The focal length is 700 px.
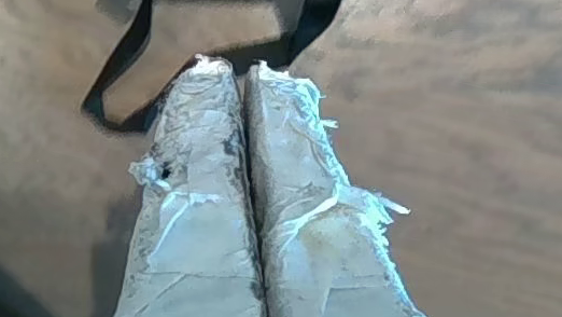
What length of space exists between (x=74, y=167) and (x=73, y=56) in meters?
0.096

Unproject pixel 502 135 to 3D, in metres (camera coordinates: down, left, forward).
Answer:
(-0.019, -0.176, 0.592)

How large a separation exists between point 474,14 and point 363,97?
10.7 cm

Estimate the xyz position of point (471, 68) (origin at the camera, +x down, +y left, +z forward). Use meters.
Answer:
(-0.072, -0.150, 0.581)

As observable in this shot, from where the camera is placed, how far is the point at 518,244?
0.611 m

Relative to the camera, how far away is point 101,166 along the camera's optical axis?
58.6cm

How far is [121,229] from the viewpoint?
0.598m

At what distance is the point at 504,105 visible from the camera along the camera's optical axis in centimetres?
58.7

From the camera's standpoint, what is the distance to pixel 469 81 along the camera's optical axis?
583mm

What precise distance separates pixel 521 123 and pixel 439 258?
0.129 m

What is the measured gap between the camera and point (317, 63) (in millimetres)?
575

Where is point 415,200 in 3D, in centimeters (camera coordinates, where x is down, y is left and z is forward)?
(3.4, -10.9, 60.1)

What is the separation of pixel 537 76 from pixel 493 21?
0.057m

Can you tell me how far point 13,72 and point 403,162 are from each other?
1.105 feet

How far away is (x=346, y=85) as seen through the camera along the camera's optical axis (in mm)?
580

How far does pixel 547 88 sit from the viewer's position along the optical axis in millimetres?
586

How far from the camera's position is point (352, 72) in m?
0.578

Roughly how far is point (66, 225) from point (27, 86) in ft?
0.414
